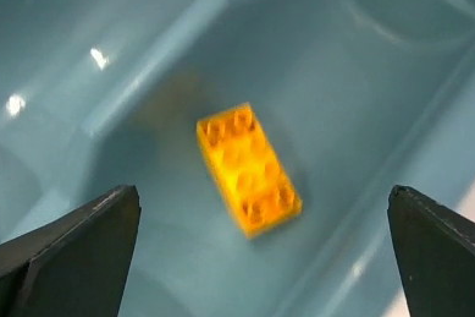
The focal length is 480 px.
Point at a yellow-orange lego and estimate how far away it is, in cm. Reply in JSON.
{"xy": [255, 186], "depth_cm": 24.3}
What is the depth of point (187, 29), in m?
0.221
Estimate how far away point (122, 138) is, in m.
0.220
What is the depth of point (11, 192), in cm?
27.0
